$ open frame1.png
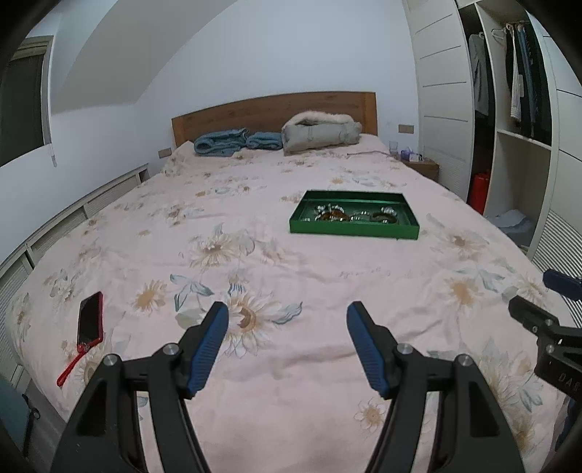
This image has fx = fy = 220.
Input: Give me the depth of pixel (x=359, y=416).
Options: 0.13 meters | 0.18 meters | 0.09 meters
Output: 0.18 meters
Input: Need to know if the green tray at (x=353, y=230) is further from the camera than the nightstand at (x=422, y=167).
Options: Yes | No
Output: No
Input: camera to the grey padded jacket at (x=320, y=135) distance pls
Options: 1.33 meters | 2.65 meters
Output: 1.33 meters
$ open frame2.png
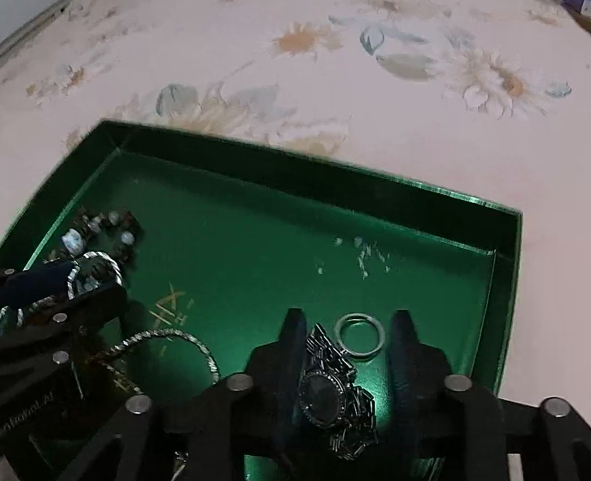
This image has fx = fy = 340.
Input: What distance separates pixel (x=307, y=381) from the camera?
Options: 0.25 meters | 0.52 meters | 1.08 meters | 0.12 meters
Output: 0.12 meters
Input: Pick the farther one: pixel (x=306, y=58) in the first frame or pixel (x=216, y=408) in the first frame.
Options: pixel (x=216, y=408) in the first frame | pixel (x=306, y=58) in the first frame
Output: pixel (x=306, y=58) in the first frame
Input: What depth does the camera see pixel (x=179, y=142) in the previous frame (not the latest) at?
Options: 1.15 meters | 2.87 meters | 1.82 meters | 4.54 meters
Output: 1.82 meters
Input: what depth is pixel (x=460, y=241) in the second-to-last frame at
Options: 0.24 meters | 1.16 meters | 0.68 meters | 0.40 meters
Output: 0.40 meters
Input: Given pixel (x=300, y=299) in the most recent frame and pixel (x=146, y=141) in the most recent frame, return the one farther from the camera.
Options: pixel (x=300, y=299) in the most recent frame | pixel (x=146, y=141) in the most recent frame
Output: pixel (x=146, y=141) in the most recent frame
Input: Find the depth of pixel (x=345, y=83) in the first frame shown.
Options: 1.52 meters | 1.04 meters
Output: 1.52 meters
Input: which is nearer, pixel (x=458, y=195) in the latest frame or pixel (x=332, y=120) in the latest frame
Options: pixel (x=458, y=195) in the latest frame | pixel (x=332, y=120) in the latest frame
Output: pixel (x=458, y=195) in the latest frame
